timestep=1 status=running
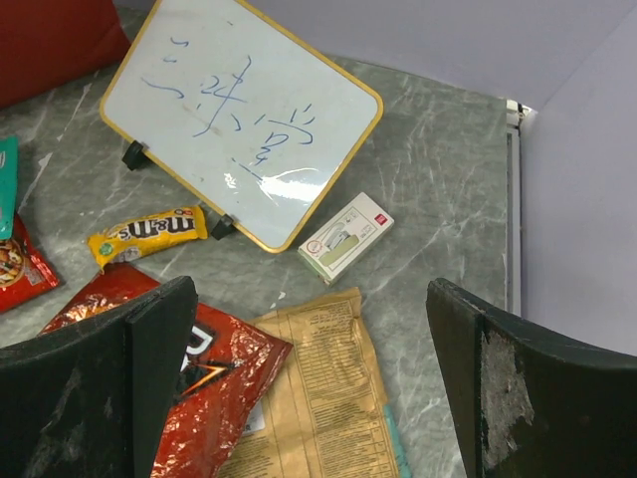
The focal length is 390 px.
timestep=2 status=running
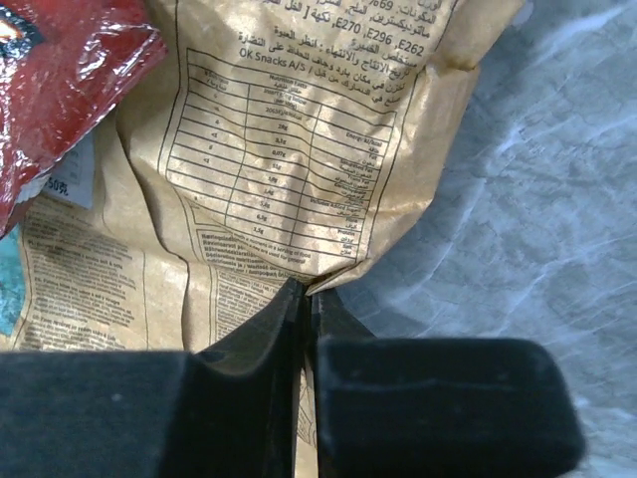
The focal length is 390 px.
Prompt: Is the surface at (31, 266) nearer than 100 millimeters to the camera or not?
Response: Nope.

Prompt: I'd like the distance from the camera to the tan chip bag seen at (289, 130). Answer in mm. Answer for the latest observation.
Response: 123 millimeters.

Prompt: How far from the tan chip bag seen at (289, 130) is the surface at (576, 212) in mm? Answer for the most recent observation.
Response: 97 millimeters.

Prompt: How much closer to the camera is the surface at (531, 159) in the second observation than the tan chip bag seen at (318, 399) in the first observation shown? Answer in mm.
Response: 265 millimeters.

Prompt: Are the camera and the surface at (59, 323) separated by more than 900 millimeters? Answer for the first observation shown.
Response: Nope.

